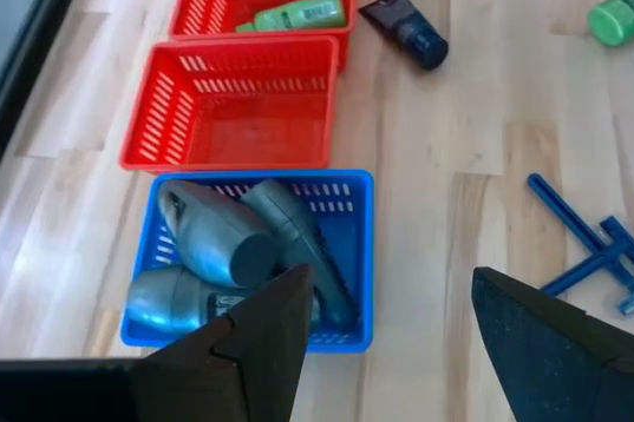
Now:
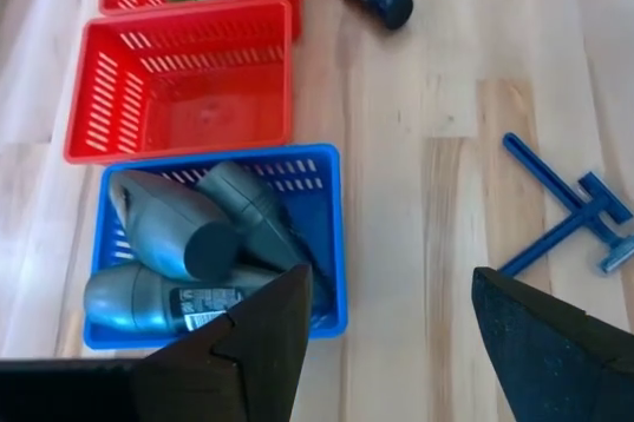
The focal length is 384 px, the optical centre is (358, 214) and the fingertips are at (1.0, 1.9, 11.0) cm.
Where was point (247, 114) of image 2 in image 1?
[286, 138]
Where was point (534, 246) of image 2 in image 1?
[553, 284]
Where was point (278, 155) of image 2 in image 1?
[316, 177]
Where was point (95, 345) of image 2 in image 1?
[131, 342]
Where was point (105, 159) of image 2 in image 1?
[154, 168]
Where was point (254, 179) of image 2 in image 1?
[292, 198]
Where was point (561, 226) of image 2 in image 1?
[581, 266]
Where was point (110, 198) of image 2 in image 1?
[159, 205]
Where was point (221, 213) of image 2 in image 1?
[264, 227]
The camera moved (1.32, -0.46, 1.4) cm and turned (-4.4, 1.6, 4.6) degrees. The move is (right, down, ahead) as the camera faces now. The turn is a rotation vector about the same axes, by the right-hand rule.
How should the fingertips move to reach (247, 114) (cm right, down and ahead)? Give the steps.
In image 1: (286, 138)
Lens distortion: small
With the camera's turn undone = (286, 138) rotated by (4.4, -1.6, -4.6) degrees = (266, 113)
Parallax in x = 266 − 247 = 19 px
Pixels from centre = 266 − 358 = -92 px
Depth = (focal length × move right − pixels from centre × move ahead) / parallax = (384 × 1.32 − (-92) × 1.4) / 19 = (506.88 − (-128.8)) / 19 = 635.68 / 19 = 33.5 cm
Right of the camera = (x − centre x) × depth / focal length = (247 − 358) × 33.5 / 384 = -9.7 cm
Down from the camera = (y − centre y) × depth / focal length = (114 − 214) × 33.5 / 384 = -8.7 cm
Offset = (right, down, depth) − fingertips = (-9.7, -8.7, 33.5) − (1.0, 1.9, 11.0) = (-10.7, -10.6, 22.5) cm
Between the fingers? no
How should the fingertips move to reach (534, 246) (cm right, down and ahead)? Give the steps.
In image 1: (553, 284)
Lens distortion: small
With the camera's turn undone = (553, 284) rotated by (4.4, -1.6, -4.6) degrees = (542, 238)
Parallax in x = 542 − 534 = 8 px, too small to triangulate
Depth by eye ≈ 27.4 cm
Right of the camera = (x − centre x) × depth / focal length = (534 − 358) × 27.4 / 384 = 12.6 cm
Down from the camera = (y − centre y) × depth / focal length = (246 − 214) × 27.4 / 384 = 2.3 cm
Offset = (right, down, depth) − fingertips = (12.6, 2.3, 27.4) − (1.0, 1.9, 11.0) = (11.6, 0.4, 16.4) cm
Between the fingers? no
